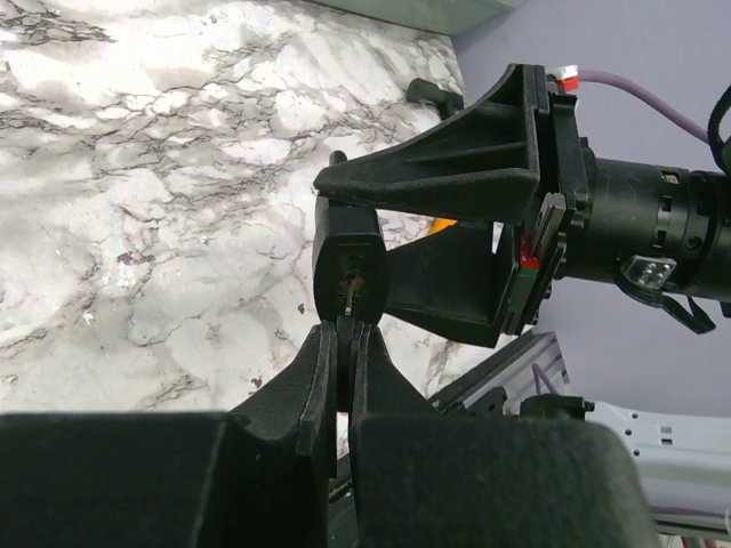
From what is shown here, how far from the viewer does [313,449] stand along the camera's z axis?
67 mm

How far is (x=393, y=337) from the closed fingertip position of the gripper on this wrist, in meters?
0.34

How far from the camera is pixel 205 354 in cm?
33.6

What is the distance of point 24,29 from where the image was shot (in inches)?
11.62

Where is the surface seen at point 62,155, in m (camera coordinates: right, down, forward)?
(-0.204, -0.082, 0.295)

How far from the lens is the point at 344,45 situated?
0.54 m

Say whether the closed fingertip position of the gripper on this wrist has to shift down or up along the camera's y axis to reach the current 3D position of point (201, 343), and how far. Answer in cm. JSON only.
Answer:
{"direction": "down", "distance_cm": 2.9}

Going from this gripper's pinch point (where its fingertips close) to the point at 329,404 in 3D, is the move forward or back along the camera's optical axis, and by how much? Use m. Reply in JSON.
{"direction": "back", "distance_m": 0.056}

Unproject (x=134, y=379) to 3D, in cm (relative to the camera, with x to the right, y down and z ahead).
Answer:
(-15.8, 6.7, 29.8)

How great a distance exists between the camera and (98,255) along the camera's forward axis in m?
0.30

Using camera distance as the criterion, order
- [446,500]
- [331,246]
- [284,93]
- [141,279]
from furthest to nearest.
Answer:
[284,93], [141,279], [331,246], [446,500]

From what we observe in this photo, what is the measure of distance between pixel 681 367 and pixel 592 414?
12.53 inches

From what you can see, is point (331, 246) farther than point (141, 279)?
No

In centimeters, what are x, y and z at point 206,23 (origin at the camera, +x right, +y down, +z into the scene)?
(-14.7, -23.1, 39.9)

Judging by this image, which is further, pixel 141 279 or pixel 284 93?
pixel 284 93

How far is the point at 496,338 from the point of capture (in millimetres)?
214

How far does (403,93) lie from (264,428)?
606 millimetres

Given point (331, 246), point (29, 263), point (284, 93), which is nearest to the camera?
point (331, 246)

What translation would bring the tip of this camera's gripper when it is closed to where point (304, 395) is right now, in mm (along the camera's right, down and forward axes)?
(-6, 3, -64)

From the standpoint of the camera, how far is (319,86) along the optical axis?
0.49 metres

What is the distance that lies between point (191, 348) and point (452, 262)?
210 millimetres

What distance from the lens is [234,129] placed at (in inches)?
15.61

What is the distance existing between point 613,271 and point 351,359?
0.450 ft

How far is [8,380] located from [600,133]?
0.73 m

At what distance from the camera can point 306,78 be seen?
0.47 metres

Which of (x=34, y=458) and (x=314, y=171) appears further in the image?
(x=314, y=171)

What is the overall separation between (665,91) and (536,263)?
23.04 inches
